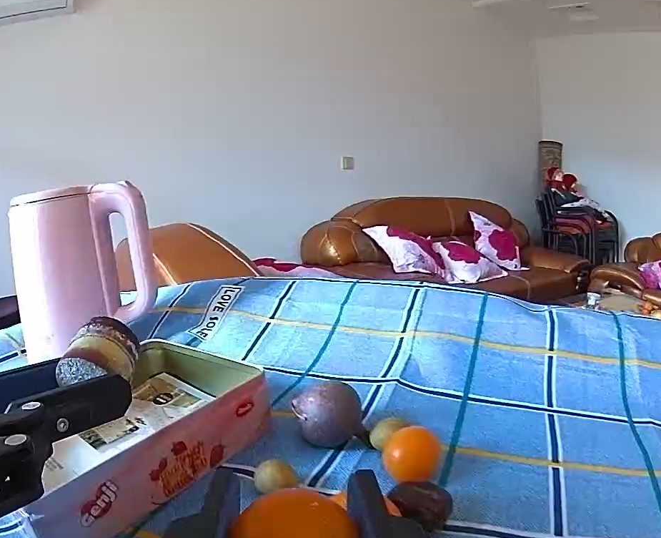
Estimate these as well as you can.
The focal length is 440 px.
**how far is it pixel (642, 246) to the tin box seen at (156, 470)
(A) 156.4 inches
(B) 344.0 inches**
A

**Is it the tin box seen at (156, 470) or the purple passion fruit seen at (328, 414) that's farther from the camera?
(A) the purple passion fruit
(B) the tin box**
A

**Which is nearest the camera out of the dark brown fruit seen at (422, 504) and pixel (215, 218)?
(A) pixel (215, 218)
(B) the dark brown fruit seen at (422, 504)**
B

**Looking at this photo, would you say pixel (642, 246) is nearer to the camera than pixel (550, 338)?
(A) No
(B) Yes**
A

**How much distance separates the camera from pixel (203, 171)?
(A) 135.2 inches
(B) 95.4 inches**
B

